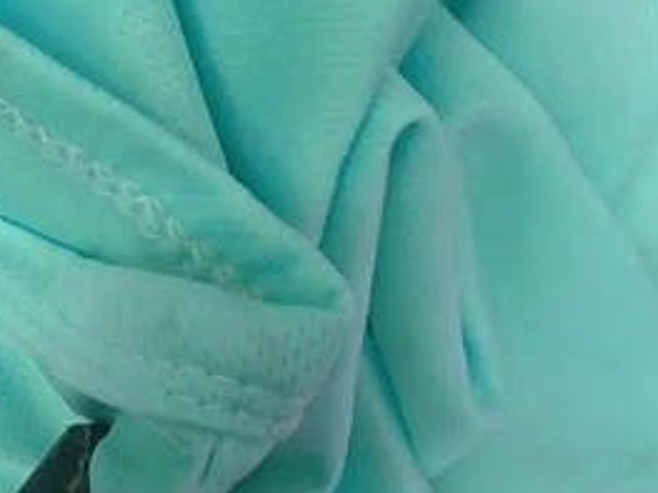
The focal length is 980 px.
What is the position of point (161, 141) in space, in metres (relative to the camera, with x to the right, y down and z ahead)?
(-0.019, -0.012, 0.108)

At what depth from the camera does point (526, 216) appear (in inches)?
5.79

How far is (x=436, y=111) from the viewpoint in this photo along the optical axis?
0.448 feet

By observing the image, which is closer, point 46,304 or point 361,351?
point 46,304

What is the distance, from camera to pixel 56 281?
112 millimetres

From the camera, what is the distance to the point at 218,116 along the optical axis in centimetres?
11.9

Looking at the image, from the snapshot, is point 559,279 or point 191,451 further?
point 559,279

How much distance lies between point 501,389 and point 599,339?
0.018 meters

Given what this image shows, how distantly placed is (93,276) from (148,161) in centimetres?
1.4

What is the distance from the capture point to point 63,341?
0.111 m

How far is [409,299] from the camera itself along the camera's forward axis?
0.138 metres

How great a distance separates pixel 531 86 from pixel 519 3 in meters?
0.011

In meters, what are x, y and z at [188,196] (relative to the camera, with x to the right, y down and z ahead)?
(-0.016, -0.005, 0.108)

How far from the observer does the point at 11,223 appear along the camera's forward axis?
0.116 meters

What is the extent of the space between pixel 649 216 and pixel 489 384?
0.112ft

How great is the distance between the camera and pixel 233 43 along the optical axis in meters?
0.118

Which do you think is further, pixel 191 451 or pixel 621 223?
pixel 621 223

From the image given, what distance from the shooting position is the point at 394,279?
13.7 centimetres

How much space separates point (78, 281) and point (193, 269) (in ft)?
0.044

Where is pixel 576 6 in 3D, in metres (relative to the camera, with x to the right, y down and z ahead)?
(0.032, -0.031, 0.140)

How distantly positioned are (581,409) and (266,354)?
2.98 inches
